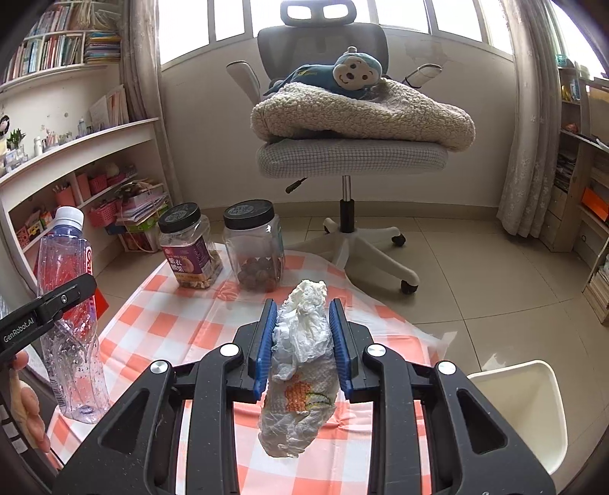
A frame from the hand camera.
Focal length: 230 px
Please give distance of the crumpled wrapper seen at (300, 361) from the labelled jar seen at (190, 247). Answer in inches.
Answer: 15.5 inches
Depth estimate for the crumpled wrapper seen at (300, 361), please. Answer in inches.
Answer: 3.5 inches
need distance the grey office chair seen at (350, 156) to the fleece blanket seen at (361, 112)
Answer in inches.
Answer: 4.0 inches
